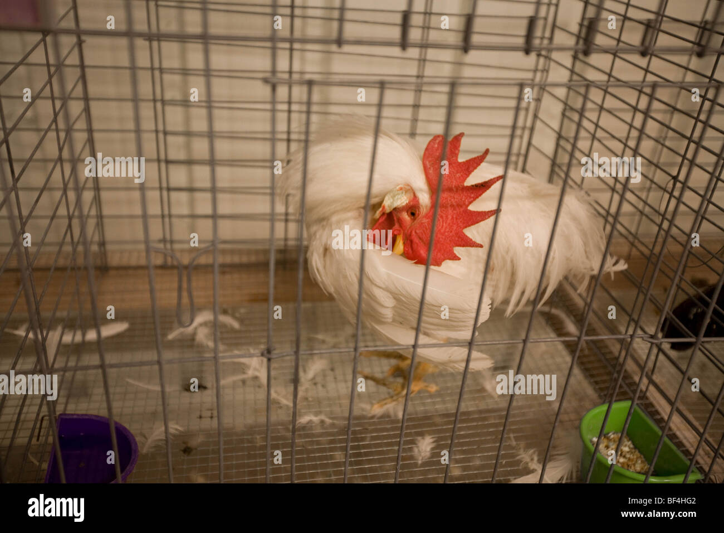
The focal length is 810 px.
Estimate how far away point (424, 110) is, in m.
0.84
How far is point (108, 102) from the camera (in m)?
0.77
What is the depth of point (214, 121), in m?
0.81
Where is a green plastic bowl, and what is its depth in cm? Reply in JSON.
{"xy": [640, 439], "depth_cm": 65.3}
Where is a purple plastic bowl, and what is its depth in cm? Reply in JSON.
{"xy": [91, 450], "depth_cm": 60.8}
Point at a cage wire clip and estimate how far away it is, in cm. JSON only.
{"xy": [181, 282], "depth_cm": 52.0}
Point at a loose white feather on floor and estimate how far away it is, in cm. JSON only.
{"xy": [556, 461], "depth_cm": 64.6}
